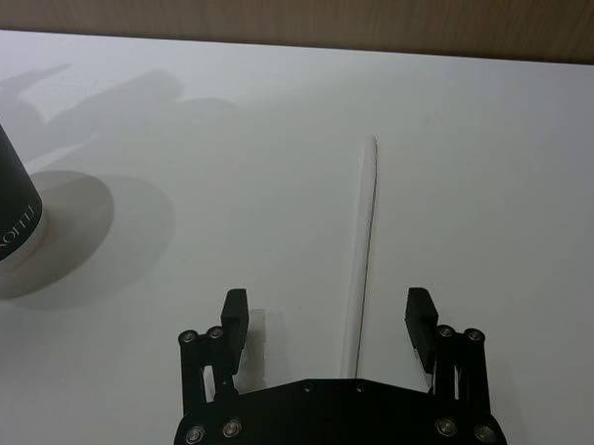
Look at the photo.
Question: Looking at this photo, what's the depth of the surface at (408, 34), in cm? Tell me briefly.
Answer: About 34.4 cm from the camera.

Question: I want to know how far the straw near (362, 250) is from the camera. Report lengths in cm. Tell me briefly.
Answer: 22.0 cm or so.

Question: Does the surface at (402, 321) fall at a range of less than 27 cm from the camera?
Answer: yes

Question: the depth at the surface at (166, 246), in cm? Answer in a sentence.
Answer: That's 22.2 cm.

Question: Where along the depth axis is the surface at (570, 6), counting from the camera, in cm? Tell me briefly.
Answer: Around 30.6 cm.

Question: How far is the surface at (29, 341) from where the picture was taken, in cm? Tell me briefly.
Answer: 18.8 cm.

Question: Please tell me whether the surface at (547, 63) or the surface at (564, 350) is farther from the camera. Answer in a sentence.
Answer: That would be the surface at (547, 63).

